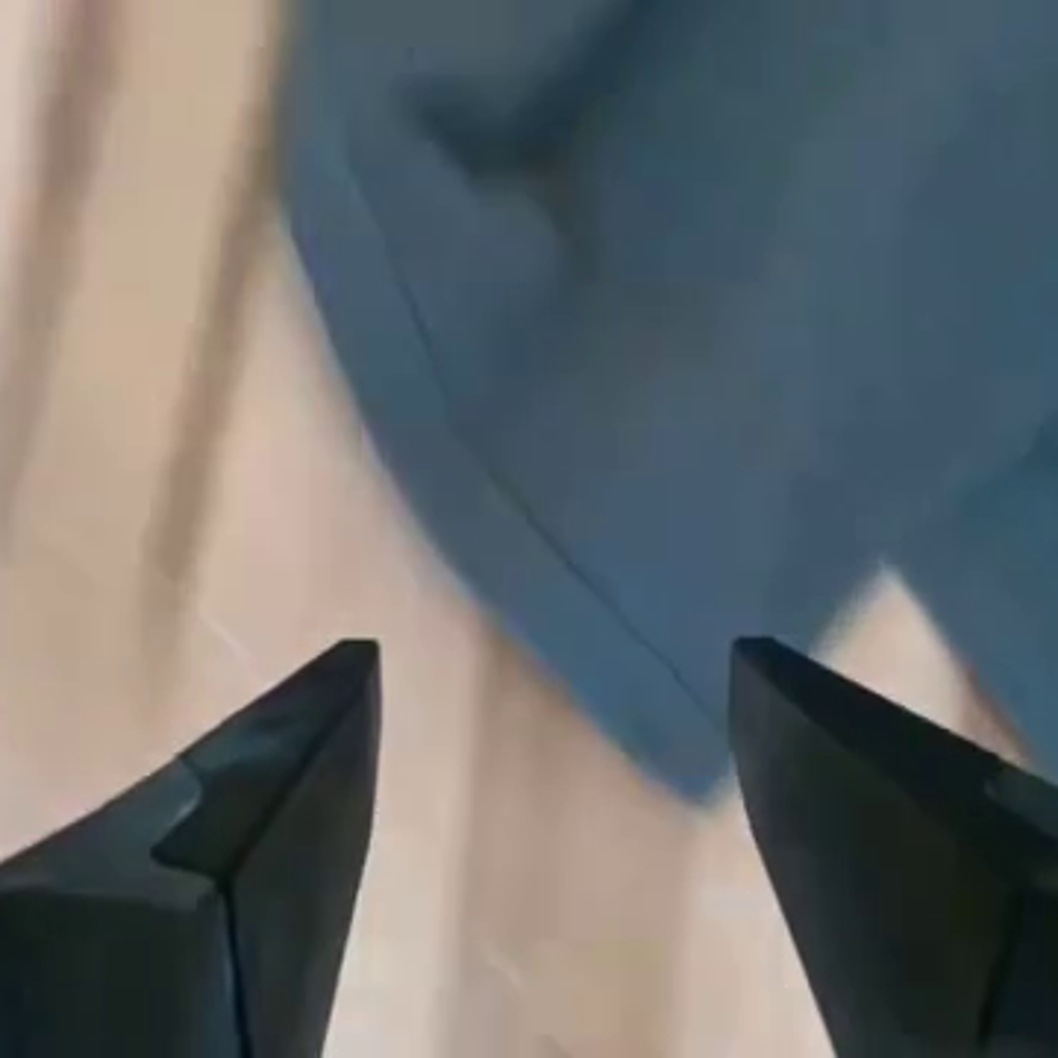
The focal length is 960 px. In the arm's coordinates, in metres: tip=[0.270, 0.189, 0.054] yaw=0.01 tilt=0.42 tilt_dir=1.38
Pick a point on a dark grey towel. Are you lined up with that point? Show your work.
Dark grey towel: at (827, 289)
Spot straight below the gripper: (505, 655)
Gap right in the picture ≈ 0.062 m
Gap up in the picture ≈ 0.069 m
Picture right, in the arm's axes = (cos(yaw), sin(yaw)) = (cos(0.01), sin(0.01)) = (1.000, 0.010)
Picture up, in the arm's axes = (-sin(yaw), cos(yaw)) = (-0.010, 1.000)
Move = gap right · picture right + gap up · picture up = 0.062 · (1.000, 0.010) + 0.069 · (-0.010, 1.000) = (0.061, 0.070) m
Target = tip + move = (0.270, 0.189) + (0.061, 0.070) = (0.331, 0.259) m
Distance to move = √(0.061² + 0.070²) = 0.093 m
Lined up (within 0.02 m)? 0.093 ≥ 0.02, so no
